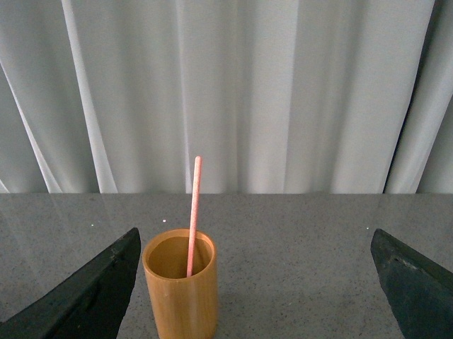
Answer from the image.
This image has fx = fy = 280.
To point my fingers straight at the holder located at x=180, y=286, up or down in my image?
down
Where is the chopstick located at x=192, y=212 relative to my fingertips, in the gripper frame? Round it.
left 0.05m, down 0.13m, forward 0.18m
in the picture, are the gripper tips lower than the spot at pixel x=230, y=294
no
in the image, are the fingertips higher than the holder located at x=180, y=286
yes
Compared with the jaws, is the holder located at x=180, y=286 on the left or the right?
left
